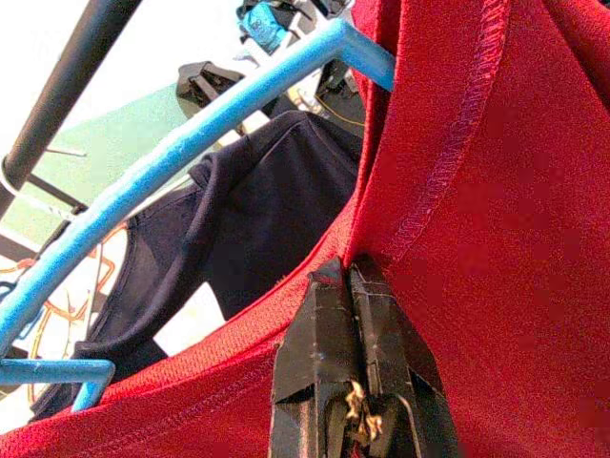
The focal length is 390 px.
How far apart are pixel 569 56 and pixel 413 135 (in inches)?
1.94

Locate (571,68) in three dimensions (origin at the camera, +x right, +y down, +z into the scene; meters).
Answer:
(0.068, -0.040, 0.098)

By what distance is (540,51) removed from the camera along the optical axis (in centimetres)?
9.4

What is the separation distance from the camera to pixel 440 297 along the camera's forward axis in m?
0.114

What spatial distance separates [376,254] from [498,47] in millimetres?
55

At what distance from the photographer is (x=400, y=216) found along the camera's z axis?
97 millimetres

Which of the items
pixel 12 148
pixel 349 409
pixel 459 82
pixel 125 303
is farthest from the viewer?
pixel 125 303

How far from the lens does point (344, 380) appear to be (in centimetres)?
6.4

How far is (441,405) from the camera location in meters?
0.065

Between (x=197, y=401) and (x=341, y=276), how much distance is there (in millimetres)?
56

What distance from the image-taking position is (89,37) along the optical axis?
0.197 m

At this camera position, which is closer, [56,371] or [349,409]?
[349,409]

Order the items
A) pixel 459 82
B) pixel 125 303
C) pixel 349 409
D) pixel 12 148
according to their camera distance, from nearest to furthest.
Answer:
pixel 349 409 → pixel 459 82 → pixel 12 148 → pixel 125 303

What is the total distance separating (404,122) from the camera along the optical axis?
0.085 meters

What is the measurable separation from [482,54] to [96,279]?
1.498 feet

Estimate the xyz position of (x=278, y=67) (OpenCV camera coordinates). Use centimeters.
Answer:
(-0.5, -3.1, 7.7)

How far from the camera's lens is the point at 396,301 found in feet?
0.268

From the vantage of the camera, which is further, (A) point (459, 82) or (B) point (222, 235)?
(B) point (222, 235)

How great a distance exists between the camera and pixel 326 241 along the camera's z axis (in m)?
0.115

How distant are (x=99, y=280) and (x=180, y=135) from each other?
1.374ft

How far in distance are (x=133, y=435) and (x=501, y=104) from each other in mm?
133

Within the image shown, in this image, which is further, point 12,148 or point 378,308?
point 12,148

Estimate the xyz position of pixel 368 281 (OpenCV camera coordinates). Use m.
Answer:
(0.014, 0.013, 0.087)
